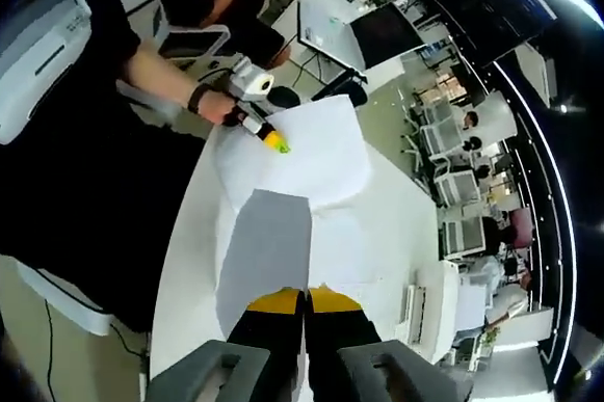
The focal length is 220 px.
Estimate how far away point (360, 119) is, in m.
2.35
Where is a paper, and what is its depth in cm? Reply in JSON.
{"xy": [326, 168], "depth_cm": 37.7}
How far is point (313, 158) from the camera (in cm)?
37.5
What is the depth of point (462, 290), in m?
0.74
